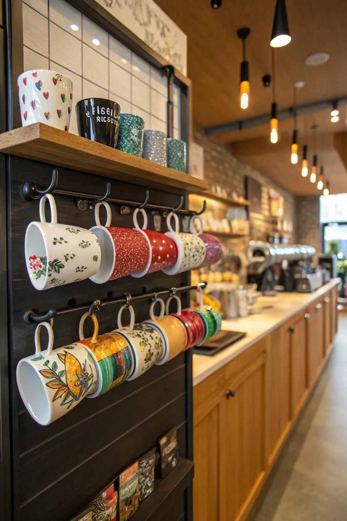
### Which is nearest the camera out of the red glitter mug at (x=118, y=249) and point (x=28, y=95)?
point (x=28, y=95)

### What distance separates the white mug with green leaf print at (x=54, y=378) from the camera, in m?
about 0.624 metres

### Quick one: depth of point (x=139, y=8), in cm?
about 94.8 centimetres

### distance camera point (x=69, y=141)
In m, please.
about 0.619 metres

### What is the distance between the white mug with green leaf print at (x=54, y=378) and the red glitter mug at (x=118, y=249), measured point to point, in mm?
about 215 millimetres

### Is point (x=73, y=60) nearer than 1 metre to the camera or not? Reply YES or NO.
YES

